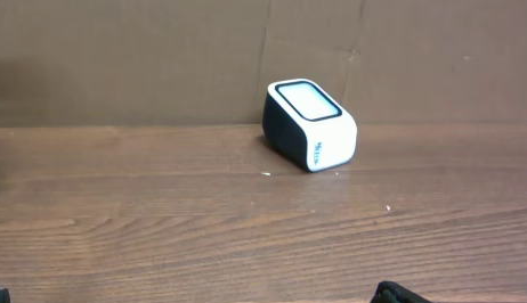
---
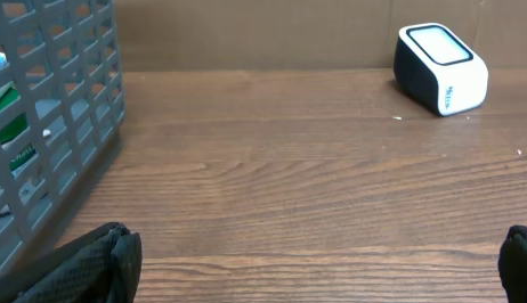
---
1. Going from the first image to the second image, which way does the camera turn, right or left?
Left.
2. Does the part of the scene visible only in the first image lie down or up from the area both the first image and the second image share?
Up.
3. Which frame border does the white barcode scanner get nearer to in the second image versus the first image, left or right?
Right.
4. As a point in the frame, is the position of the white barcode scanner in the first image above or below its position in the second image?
Below.
